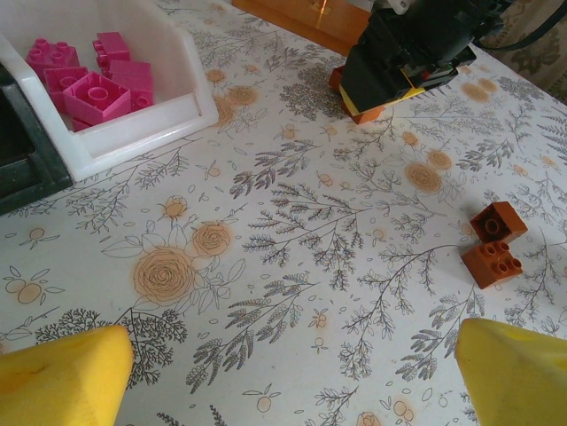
**Question:** in the picture, is the orange-brown lego seen at (x=491, y=264) down or up relative to the white tray seen at (x=183, y=110)?
(1) up (2) down
**Answer:** (2)

**Question:** In the picture, would the orange-brown lego seen at (x=491, y=264) be moved right or left to get to the white tray seen at (x=183, y=110)?
(1) left (2) right
**Answer:** (1)

**Question:** Would the orange-brown lego seen at (x=491, y=264) be narrow enough for fingers opened to 74 millimetres?
(1) Yes (2) No
**Answer:** (1)

